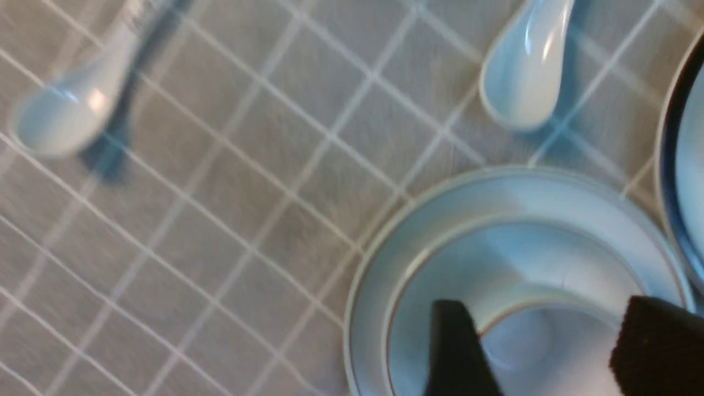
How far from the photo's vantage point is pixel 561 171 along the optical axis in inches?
10.59

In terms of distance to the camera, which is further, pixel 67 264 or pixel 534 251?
pixel 67 264

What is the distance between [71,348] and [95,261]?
5.8 cm

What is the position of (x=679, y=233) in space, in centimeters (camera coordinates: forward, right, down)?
(25.0, 15.8, 1.3)

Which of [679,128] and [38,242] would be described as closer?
[679,128]

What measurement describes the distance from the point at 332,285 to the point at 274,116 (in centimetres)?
10.1

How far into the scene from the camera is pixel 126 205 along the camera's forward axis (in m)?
0.292

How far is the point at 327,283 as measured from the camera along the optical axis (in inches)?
11.28

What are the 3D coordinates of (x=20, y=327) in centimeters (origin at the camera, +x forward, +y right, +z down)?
(30.6, -20.9, 7.4)

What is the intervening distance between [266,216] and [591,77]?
19.1 centimetres

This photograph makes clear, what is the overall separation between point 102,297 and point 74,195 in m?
0.063

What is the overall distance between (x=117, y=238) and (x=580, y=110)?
270 mm

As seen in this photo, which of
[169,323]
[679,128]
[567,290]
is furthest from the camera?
[169,323]

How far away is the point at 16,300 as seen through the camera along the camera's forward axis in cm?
30.4

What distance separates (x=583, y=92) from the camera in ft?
0.866

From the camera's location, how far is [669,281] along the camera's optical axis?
9.95 inches

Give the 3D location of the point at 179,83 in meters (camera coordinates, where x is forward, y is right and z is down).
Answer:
(0.280, -0.102, -0.069)

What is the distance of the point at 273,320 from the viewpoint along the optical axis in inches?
11.50

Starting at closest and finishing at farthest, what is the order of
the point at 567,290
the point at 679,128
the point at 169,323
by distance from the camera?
the point at 679,128
the point at 567,290
the point at 169,323

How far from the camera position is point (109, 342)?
302 mm

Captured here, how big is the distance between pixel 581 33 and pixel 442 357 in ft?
0.755

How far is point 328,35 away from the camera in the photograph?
270 mm
